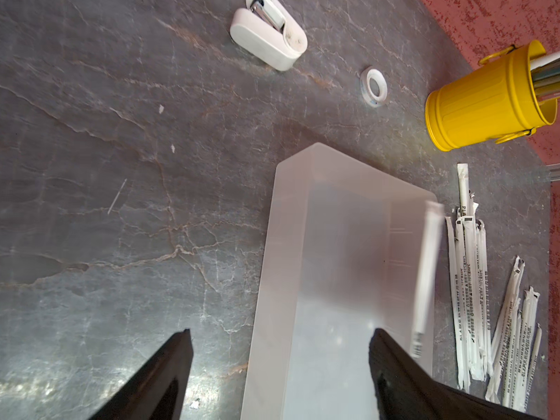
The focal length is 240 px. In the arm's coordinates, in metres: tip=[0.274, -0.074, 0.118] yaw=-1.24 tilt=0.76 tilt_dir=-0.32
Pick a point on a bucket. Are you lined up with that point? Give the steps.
Bucket: at (472, 106)
Where the gripper would land if it went straight down: (211, 289)
Error right in the picture ≈ 0.322 m
Error up in the picture ≈ 0.199 m
Picture right, in the arm's axes = (cos(yaw), sin(yaw)) = (cos(-1.24), sin(-1.24)) = (0.325, -0.946)
Picture up, in the arm's axes = (-sin(yaw), cos(yaw)) = (0.946, 0.325)
Move = error right × picture right + error up × picture up = 0.322 × (0.325, -0.946) + 0.199 × (0.946, 0.325) = (0.293, -0.240) m
New position = tip + move = (0.274, -0.074) + (0.293, -0.240) = (0.567, -0.314) m
Length of the move = √(0.293² + (-0.240)²) = 0.379 m
Lined up (within 0.02 m)? 0.379 ≥ 0.02, so no
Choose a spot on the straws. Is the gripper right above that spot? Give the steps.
Straws: at (469, 290)
Where the gripper would land if it went straight down: (211, 289)
Error right in the picture ≈ 0.414 m
Error up in the picture ≈ -0.044 m
Picture right, in the arm's axes = (cos(yaw), sin(yaw)) = (cos(-1.24), sin(-1.24)) = (0.325, -0.946)
Picture up, in the arm's axes = (-sin(yaw), cos(yaw)) = (0.946, 0.325)
Move = error right × picture right + error up × picture up = 0.414 × (0.325, -0.946) + (-0.044) × (0.946, 0.325) = (0.093, -0.406) m
New position = tip + move = (0.274, -0.074) + (0.093, -0.406) = (0.367, -0.480) m
Length of the move = √(0.093² + (-0.406)²) = 0.417 m
Lined up (within 0.02 m)? 0.417 ≥ 0.02, so no
